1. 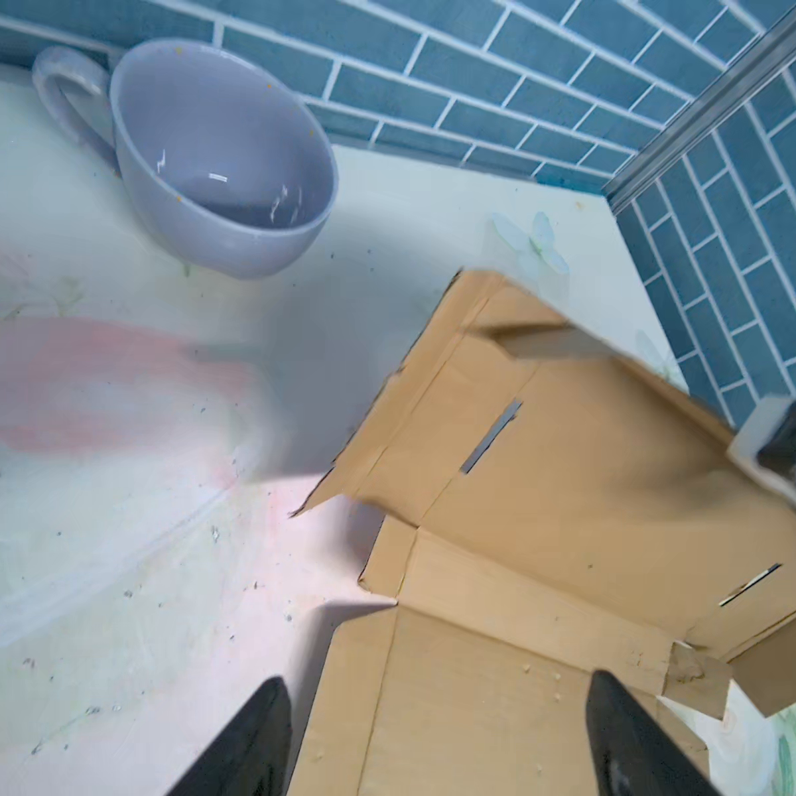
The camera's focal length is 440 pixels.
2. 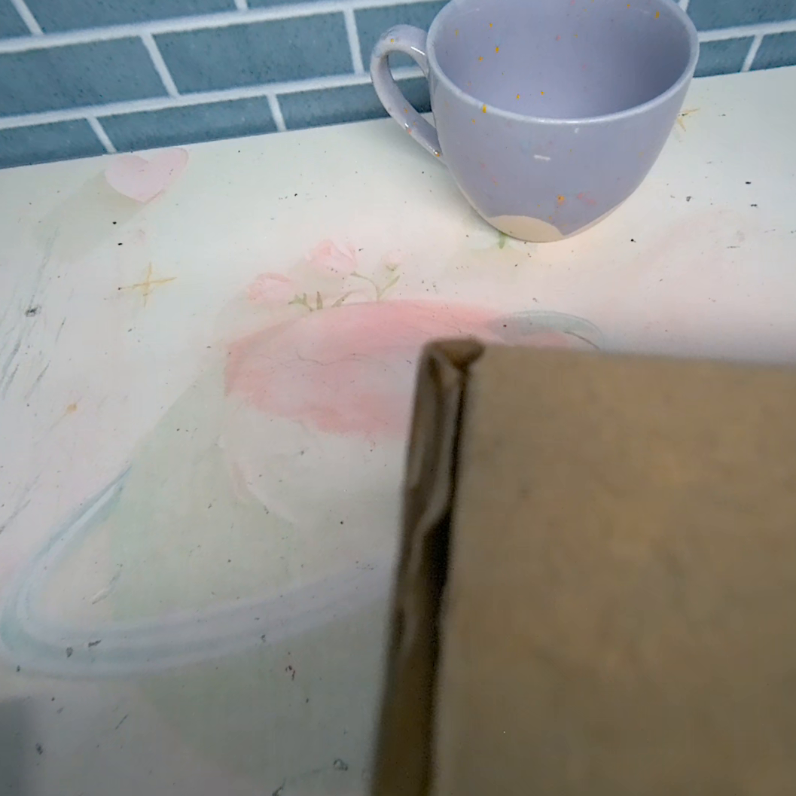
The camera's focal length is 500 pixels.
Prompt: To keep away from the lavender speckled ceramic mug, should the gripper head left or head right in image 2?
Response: left

